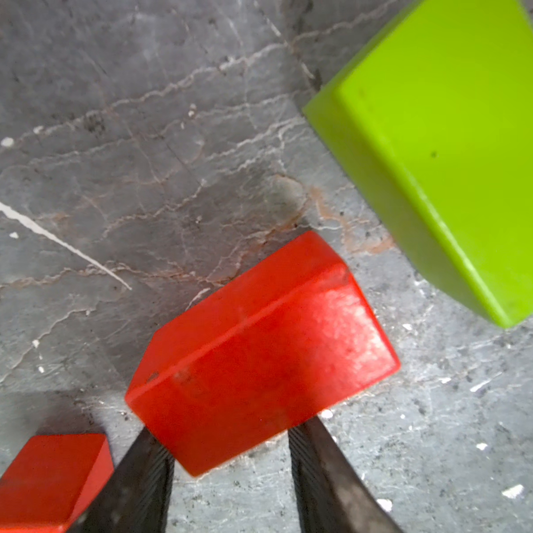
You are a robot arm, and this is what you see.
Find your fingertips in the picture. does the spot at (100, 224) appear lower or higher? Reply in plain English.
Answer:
In the picture, the spot at (100, 224) appears higher than the fingertips.
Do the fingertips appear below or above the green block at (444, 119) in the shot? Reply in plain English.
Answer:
In the shot, the fingertips are below the green block at (444, 119).
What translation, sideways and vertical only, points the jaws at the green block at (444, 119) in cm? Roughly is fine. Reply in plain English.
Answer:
That's 4 centimetres to the right and 8 centimetres up.
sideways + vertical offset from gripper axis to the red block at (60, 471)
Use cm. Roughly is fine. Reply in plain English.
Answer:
Slide 6 centimetres to the left and 1 centimetre down.
